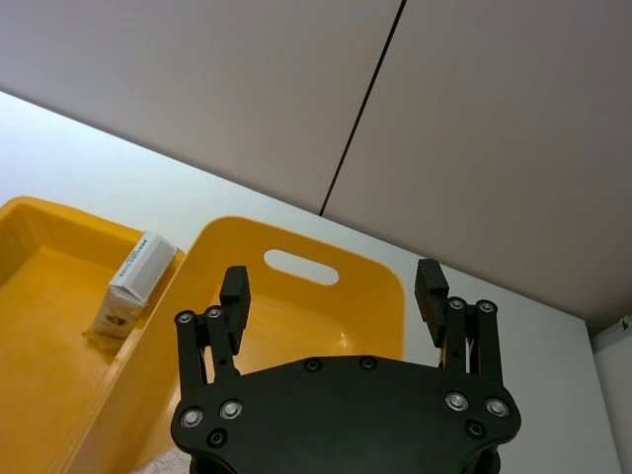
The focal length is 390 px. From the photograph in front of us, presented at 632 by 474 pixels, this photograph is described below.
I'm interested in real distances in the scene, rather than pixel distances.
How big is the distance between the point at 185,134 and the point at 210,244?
195 millimetres

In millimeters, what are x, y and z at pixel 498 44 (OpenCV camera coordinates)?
(148, -154, 308)

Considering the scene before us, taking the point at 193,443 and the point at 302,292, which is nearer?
the point at 193,443

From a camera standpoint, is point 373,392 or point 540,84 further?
point 540,84

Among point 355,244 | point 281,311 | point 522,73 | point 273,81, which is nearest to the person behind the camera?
point 522,73

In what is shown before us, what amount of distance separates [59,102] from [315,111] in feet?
1.224

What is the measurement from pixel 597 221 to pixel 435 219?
16.2 cm

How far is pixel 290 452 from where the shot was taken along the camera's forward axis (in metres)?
0.096

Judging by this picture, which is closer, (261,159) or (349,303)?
(349,303)

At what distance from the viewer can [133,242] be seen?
1.252 ft

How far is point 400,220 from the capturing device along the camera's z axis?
48.7cm

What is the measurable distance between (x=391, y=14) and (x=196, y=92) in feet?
0.764

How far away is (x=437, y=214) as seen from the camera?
0.460m

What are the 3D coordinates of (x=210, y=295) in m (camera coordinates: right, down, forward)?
(-0.112, 0.064, 0.425)

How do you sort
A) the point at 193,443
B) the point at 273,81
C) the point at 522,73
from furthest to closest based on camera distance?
the point at 273,81, the point at 522,73, the point at 193,443

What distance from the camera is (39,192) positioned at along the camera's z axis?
0.465 metres

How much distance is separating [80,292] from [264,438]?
1.246ft

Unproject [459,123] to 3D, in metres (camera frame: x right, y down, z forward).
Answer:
(0.139, -0.107, 0.367)

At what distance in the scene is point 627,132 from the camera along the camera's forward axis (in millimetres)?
324

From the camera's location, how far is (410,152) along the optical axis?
40.7 cm

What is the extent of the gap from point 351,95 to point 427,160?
10.5 cm

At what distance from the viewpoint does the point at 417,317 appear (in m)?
0.482

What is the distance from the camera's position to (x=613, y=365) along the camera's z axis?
1.590 feet
